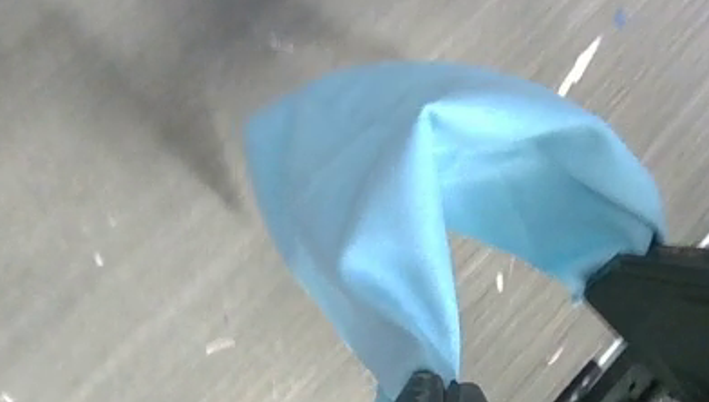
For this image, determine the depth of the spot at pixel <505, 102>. ~15cm
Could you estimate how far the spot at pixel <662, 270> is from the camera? ~15cm
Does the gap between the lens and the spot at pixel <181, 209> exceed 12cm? Yes
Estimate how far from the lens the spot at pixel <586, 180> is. ~15cm
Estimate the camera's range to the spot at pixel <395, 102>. ~16cm
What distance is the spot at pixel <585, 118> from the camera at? ~16cm
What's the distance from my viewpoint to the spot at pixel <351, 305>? ~16cm
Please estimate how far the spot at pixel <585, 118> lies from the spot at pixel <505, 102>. ~2cm
